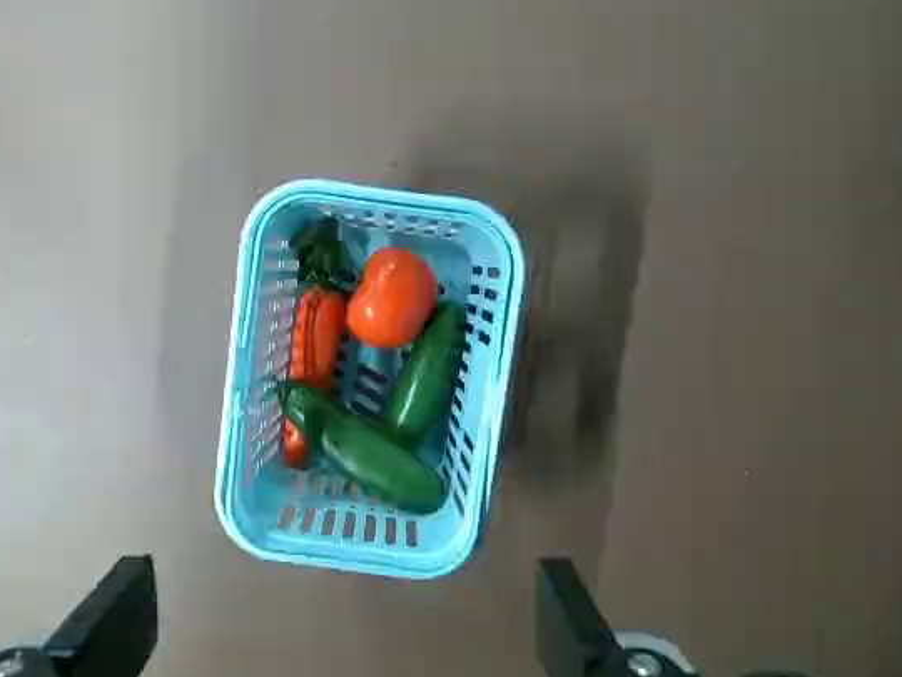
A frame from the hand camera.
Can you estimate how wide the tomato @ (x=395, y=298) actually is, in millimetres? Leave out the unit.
65
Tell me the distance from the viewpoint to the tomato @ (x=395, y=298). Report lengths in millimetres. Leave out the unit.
526
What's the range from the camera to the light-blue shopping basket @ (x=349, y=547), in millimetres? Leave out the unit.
477
